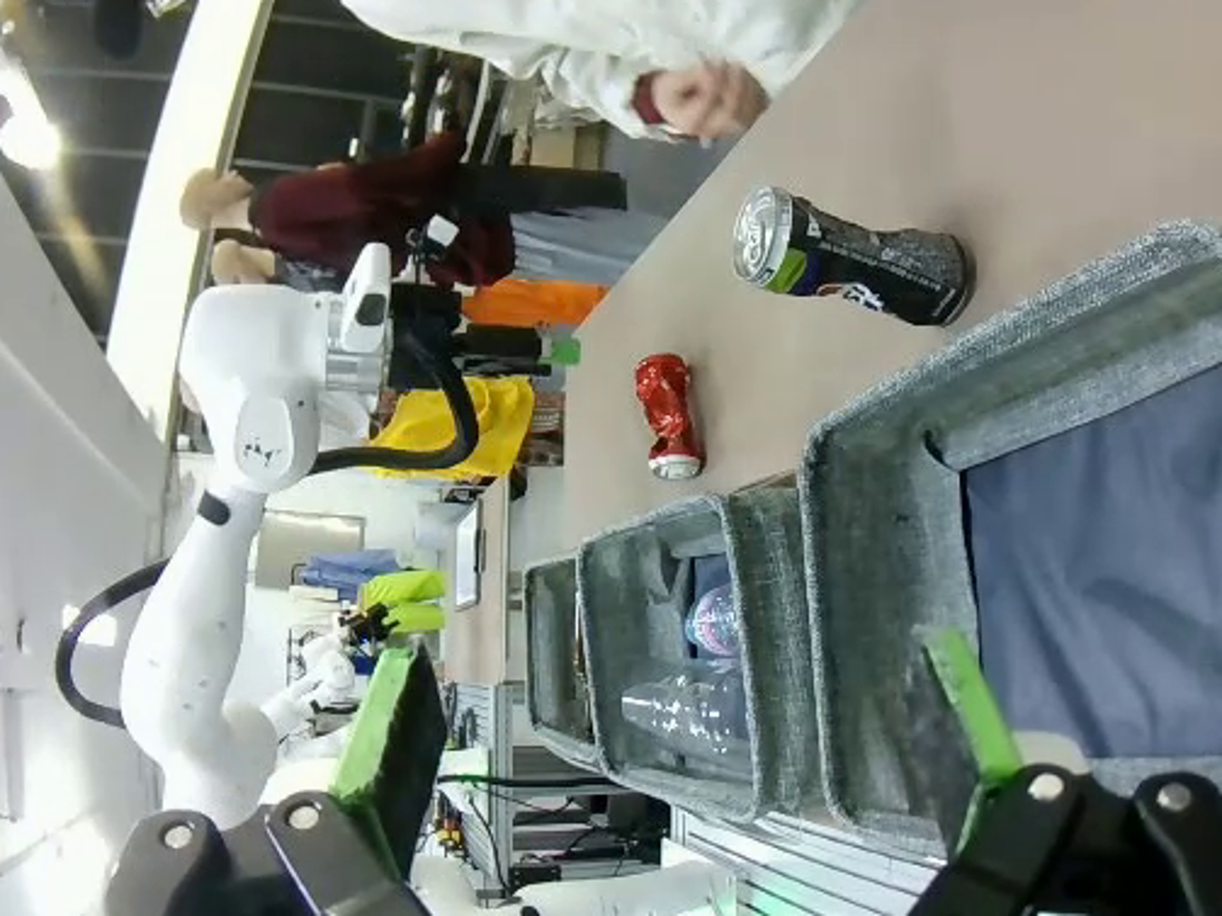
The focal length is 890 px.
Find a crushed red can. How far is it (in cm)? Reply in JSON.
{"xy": [662, 380], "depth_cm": 85.6}
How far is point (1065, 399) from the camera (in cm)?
39.2
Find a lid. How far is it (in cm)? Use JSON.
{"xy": [764, 217], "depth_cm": 46.3}
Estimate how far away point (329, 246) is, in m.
2.017
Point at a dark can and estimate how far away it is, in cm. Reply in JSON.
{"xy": [909, 275], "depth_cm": 47.1}
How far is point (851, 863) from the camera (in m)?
0.761
